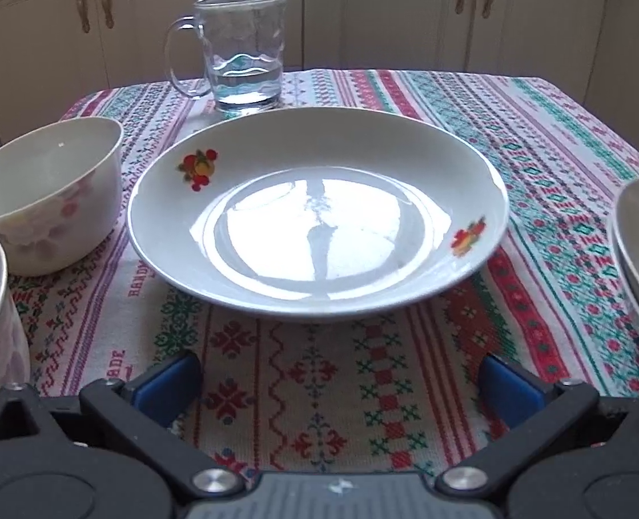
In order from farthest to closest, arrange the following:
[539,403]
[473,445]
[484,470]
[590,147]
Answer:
[590,147] > [473,445] > [539,403] > [484,470]

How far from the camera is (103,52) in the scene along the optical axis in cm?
79.3

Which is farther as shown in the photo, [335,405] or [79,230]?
[79,230]

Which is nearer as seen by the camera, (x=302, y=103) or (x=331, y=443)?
(x=331, y=443)

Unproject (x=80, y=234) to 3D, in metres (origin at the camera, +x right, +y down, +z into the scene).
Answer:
(-0.116, -0.012, 0.184)

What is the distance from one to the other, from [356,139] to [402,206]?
0.062 meters

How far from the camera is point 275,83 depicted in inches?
13.64

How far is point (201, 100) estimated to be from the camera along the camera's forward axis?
37.4 centimetres

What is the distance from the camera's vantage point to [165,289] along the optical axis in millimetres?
188

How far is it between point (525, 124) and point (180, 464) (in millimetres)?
372

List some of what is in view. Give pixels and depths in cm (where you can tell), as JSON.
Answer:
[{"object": "desk", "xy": [544, 145], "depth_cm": 30.1}, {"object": "large white plate", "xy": [317, 213], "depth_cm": 22.9}, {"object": "glass mug", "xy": [242, 48]}]

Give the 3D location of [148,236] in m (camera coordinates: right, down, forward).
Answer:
(-0.074, -0.010, 0.173)

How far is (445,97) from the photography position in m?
0.374

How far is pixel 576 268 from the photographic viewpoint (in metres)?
0.193

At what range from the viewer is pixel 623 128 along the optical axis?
31.68 inches

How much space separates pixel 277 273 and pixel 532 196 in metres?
0.168

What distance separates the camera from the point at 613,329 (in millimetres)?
161

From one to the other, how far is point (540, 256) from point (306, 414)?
0.472ft
